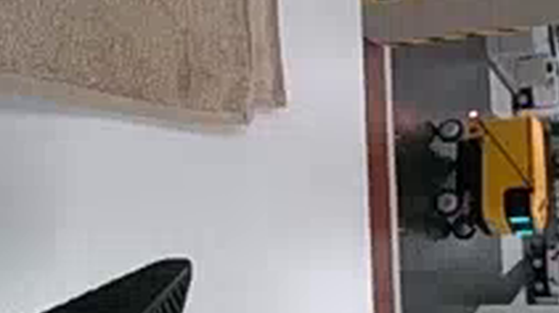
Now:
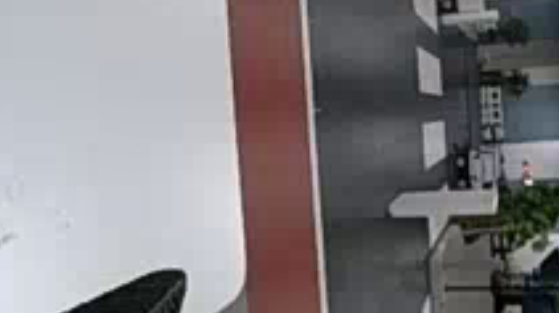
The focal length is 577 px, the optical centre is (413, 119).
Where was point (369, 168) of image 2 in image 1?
[449, 282]
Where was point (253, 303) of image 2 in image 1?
out of view
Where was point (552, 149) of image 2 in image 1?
out of view
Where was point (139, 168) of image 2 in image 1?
out of view
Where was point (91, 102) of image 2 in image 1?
out of view
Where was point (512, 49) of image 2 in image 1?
out of view
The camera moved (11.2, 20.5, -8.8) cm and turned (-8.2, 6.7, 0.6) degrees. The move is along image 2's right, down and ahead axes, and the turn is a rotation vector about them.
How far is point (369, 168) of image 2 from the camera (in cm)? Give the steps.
Match in image 1: (449, 282)
Lens distortion: small
With the camera's turn undone = (449, 282) rotated by (8.2, -6.7, -0.6) degrees = (383, 196)
Disparity in y = 196 - 168 = 28 px
Pixels from centre = 196 - 119 = 77 px
Depth = (focal length × move down - pixels from centre × move ahead) / disparity = (577 × 20.5 - 77 × (-8.8)) / 28 = (11828.5 - (-677.6)) / 28 = 12506.1 / 28 = 446.6 cm
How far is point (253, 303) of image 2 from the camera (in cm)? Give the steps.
Match in image 1: out of view, so can't triangulate
Estimated depth ≈ 241.9 cm
